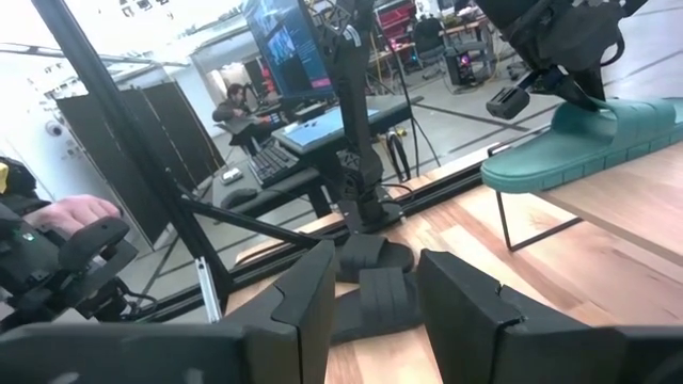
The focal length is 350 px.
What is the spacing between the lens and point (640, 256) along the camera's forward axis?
461mm

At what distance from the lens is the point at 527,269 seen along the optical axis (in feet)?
1.69

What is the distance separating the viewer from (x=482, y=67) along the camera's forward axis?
494.6cm

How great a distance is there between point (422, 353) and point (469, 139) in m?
3.21

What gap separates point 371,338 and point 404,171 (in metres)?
1.19

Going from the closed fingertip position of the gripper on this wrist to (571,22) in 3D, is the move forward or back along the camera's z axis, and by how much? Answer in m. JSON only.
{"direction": "forward", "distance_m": 0.238}

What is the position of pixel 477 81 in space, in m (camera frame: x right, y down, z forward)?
(1.960, -1.632, 5.037)

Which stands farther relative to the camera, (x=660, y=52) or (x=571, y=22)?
(x=660, y=52)

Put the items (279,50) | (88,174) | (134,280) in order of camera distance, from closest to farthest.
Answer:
(279,50) → (134,280) → (88,174)

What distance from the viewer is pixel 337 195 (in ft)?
3.81

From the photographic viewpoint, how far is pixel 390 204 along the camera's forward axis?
779mm

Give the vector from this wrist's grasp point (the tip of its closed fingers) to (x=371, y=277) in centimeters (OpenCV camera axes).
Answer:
(3.4, 11.0, 42.1)

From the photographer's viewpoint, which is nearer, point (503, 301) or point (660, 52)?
point (503, 301)

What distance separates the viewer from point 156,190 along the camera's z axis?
0.66 m

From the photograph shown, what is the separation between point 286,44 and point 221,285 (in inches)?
30.74

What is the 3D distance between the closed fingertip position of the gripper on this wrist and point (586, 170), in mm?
403

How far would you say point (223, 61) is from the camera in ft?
15.17

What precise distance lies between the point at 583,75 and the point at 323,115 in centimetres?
111.8

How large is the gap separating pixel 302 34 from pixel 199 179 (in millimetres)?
4071

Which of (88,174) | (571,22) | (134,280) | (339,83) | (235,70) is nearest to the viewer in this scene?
(571,22)

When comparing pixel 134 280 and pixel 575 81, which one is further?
pixel 134 280

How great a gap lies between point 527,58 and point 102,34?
5.32 meters

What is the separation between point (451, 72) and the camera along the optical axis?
514.2 cm

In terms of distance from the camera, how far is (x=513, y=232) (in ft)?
1.97

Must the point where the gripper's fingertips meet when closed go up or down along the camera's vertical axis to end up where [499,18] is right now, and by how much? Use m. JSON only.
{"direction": "up", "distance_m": 0.210}

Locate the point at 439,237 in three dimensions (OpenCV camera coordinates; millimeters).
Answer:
(185, 84, 669)

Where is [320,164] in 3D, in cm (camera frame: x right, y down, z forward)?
(-7.2, -9.3, 112.2)
